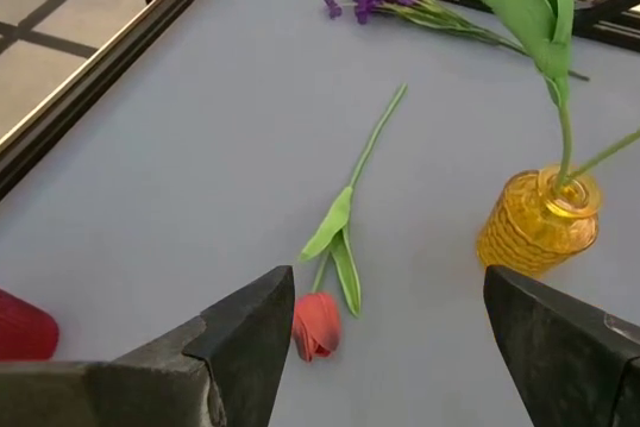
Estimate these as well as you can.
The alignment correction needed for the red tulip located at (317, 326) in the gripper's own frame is 1.4 inches to the left and 4.2 inches down.
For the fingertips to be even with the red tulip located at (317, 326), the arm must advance 5.1 inches.
